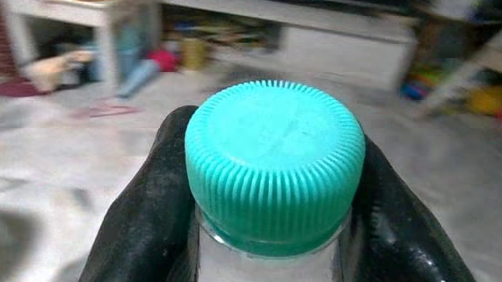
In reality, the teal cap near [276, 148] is 3 centimeters wide.
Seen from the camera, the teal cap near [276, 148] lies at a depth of 6 centimeters.
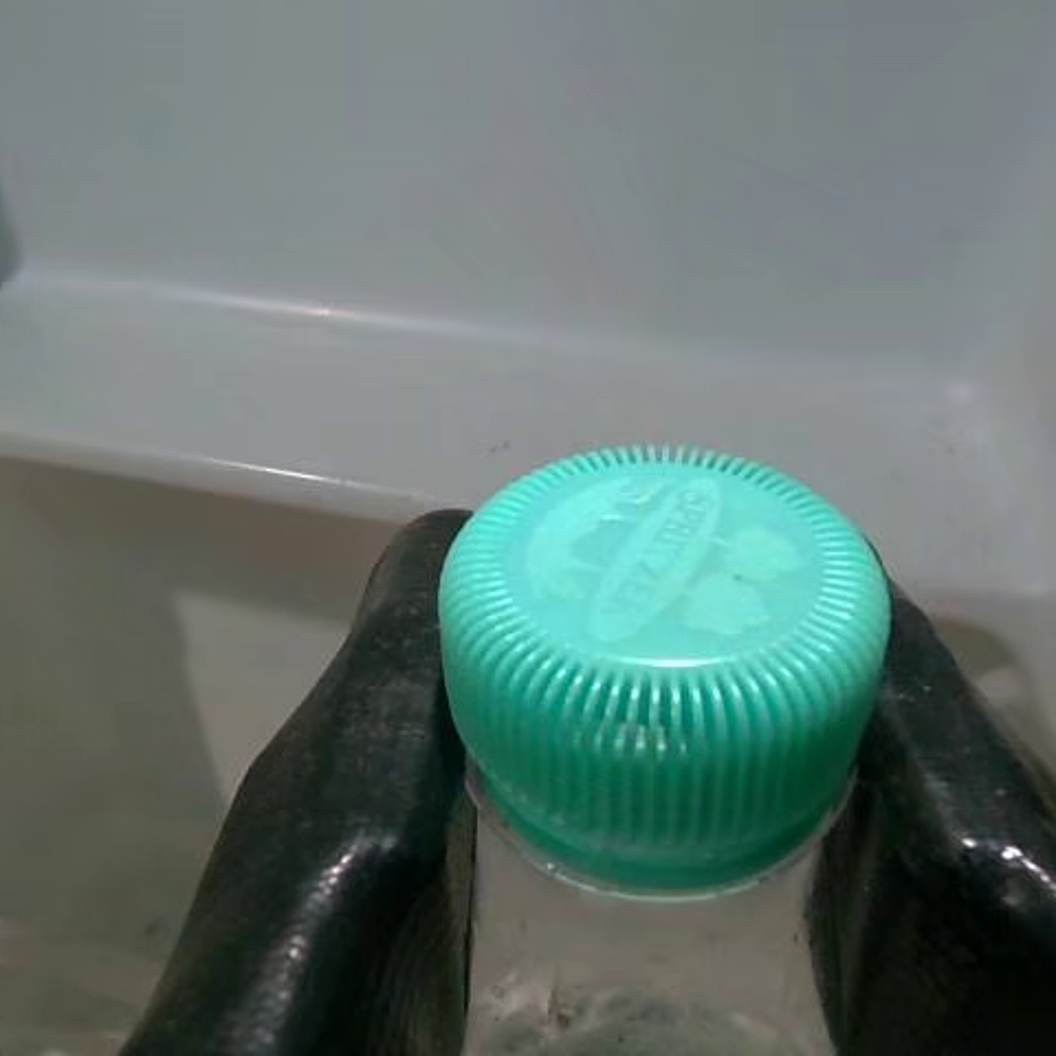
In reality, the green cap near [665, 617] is 3 centimeters wide.
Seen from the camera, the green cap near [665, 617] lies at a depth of 6 centimeters.
